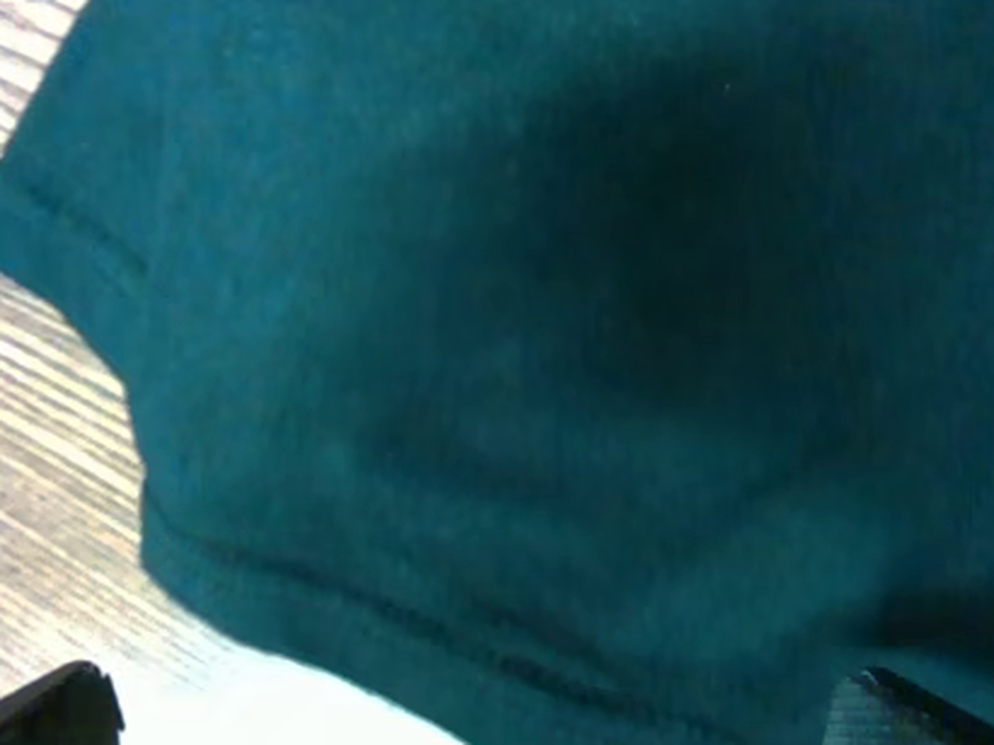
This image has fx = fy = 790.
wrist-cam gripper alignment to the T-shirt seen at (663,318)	right by 27 millimeters, then up by 38 millimeters
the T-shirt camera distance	111 millimeters
